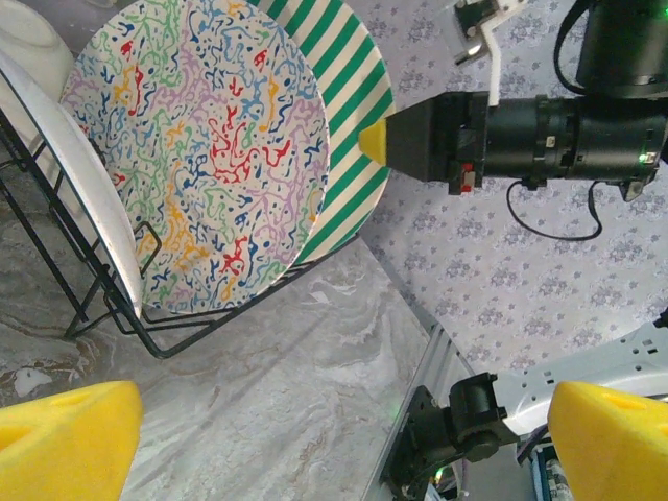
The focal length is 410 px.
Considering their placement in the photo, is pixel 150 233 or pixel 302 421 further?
pixel 302 421

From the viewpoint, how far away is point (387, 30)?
2.443 feet

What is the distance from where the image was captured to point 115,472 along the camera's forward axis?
0.085 metres

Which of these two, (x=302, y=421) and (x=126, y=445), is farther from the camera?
(x=302, y=421)

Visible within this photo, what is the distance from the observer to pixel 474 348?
0.850 meters

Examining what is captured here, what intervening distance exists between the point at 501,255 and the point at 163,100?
2.128 ft

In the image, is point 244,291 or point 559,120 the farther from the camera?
point 244,291

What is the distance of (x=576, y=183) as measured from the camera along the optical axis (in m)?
0.698

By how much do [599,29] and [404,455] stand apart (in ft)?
1.625

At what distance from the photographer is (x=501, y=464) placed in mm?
737

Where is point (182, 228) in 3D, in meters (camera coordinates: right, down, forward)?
(-0.130, -0.019, 0.340)

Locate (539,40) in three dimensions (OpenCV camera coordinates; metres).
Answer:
(0.326, -0.343, 0.660)

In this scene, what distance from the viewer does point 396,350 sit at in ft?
2.213

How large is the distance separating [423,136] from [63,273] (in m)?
0.310

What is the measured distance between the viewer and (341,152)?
0.338m

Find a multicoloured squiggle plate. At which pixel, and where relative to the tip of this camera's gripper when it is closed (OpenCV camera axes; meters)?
[199, 157], offset (-0.113, -0.111, 0.236)

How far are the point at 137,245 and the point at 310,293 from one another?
0.272 metres

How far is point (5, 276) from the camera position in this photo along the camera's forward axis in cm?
30.5

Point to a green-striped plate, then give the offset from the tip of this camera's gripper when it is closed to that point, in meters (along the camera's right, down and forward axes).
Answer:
(355, 125), offset (0.012, -0.136, 0.237)
